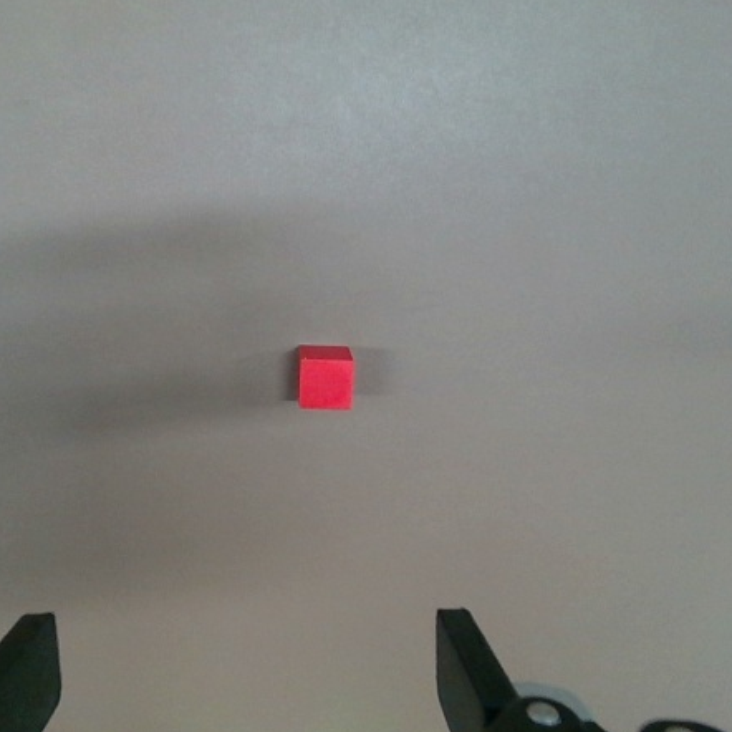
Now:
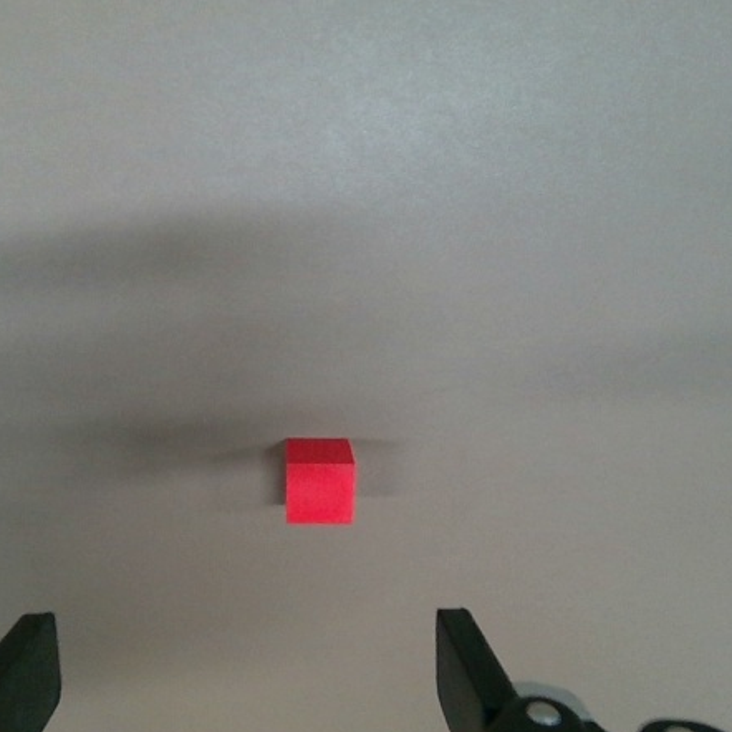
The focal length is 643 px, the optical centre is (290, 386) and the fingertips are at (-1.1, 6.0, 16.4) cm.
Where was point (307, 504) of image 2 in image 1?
[315, 391]
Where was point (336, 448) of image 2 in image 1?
[338, 351]
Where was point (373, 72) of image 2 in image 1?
[375, 53]
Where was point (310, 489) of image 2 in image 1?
[317, 379]
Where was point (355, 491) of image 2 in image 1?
[354, 380]
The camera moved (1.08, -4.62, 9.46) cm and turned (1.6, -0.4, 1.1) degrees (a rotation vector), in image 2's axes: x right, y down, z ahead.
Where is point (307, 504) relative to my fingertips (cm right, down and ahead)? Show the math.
Same point in image 1: (315, 391)
Lens distortion: small
Corrected for the turn = (315, 391) rotated by (-1.6, 0.4, -1.1) degrees = (320, 408)
Disparity in y = 408 - 504 = -96 px
Pixels from centre = 408 - 386 = 22 px
Depth = (focal length × move down - pixels from centre × move ahead) / disparity = (643 × (-4.62) - 22 × 9.46) / (-96) = (-2970.66 - 208.12) / (-96) = -3178.78 / (-96) = 33.1 cm
Right of the camera = (x - centre x) × depth / focal length = (307 - 290) × 33.1 / 643 = 0.9 cm
Down from the camera = (y - centre y) × depth / focal length = (504 - 386) × 33.1 / 643 = 6.1 cm
From the fingertips = (right, down, depth) - fingertips = (0.9, 6.1, 33.1) - (-1.1, 6.0, 16.4) = (2.0, 0.1, 16.7) cm
Between the fingers? no
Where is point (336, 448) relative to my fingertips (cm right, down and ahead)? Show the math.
Same point in image 1: (338, 351)
Lens distortion: small
Corrected for the turn = (338, 351) rotated by (-1.6, 0.4, -1.1) degrees = (342, 368)
Disparity in y = 368 - 448 = -80 px
Pixels from centre = 368 - 386 = -18 px
Depth = (focal length × move down - pixels from centre × move ahead) / disparity = (643 × (-4.62) - (-18) × 9.46) / (-80) = (-2970.66 - (-170.28)) / (-80) = -2800.38 / (-80) = 35.0 cm
Right of the camera = (x - centre x) × depth / focal length = (336 - 290) × 35.0 / 643 = 2.5 cm
Down from the camera = (y - centre y) × depth / focal length = (448 - 386) × 35.0 / 643 = 3.4 cm
From the fingertips = (right, down, depth) - fingertips = (2.5, 3.4, 35.0) - (-1.1, 6.0, 16.4) = (3.6, -2.6, 18.6) cm
Between the fingers? no
